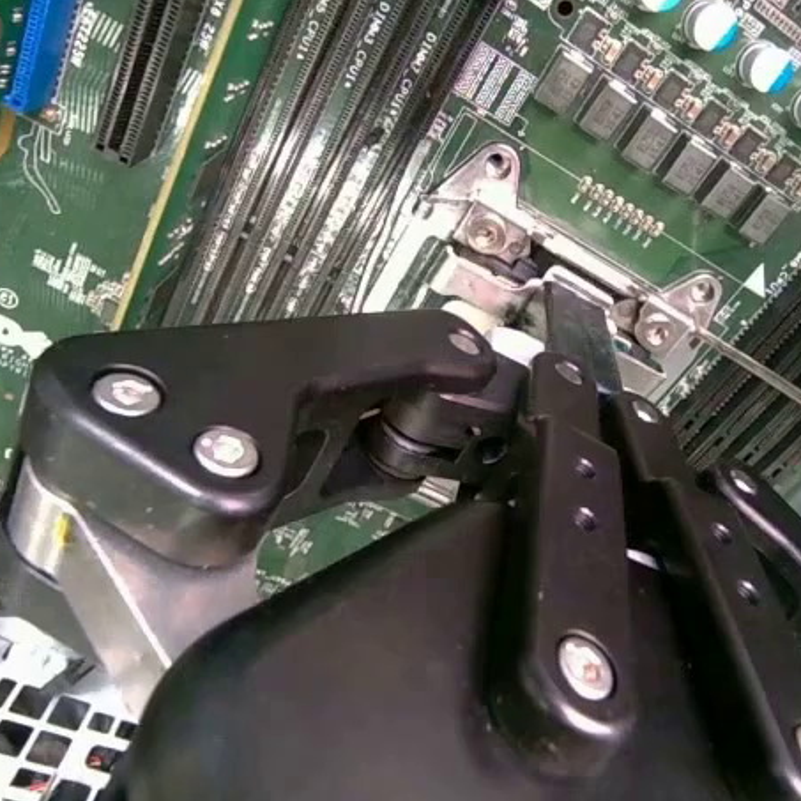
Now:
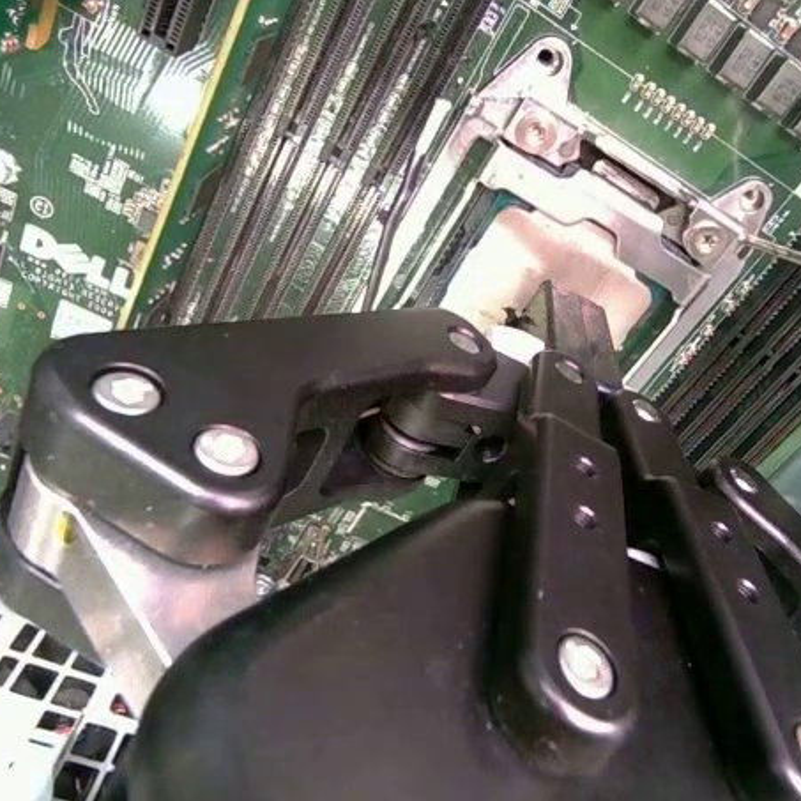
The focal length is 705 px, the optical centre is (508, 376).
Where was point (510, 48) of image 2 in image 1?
[459, 153]
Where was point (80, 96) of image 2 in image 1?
[41, 197]
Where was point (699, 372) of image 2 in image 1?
hidden
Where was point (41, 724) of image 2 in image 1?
[15, 781]
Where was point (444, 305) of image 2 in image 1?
hidden
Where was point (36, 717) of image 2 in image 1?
[10, 774]
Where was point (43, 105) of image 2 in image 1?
[5, 205]
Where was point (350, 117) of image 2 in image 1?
[305, 218]
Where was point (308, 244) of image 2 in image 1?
hidden
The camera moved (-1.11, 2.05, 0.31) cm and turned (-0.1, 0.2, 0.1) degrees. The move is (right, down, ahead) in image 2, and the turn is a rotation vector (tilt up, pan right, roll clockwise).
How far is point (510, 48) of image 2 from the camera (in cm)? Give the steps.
In image 1: (459, 153)
Lens distortion: small
With the camera's turn undone = (459, 153) rotated by (0.1, -0.2, -0.1) degrees = (456, 152)
Shift in y = 152 - 48 = 104 px
Pixels from centre = 152 - 376 = -224 px
Depth = (focal length * move down - pixels from centre * move ahead) / shift = (705 * 2.05 - (-224) * 0.31) / 104 = (1445.25 - (-69.44)) / 104 = 1514.69 / 104 = 14.6 cm
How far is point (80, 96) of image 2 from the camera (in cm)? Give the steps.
In image 1: (41, 197)
Lens distortion: small
With the camera's turn undone = (41, 197) rotated by (0.1, -0.2, -0.1) degrees = (37, 196)
Shift in y = 196 - 96 = 100 px
Pixels from centre = 196 - 376 = -180 px
Depth = (focal length * move down - pixels from centre * move ahead) / shift = (705 * 2.05 - (-180) * 0.31) / 100 = (1445.25 - (-55.8)) / 100 = 1501.05 / 100 = 15.0 cm
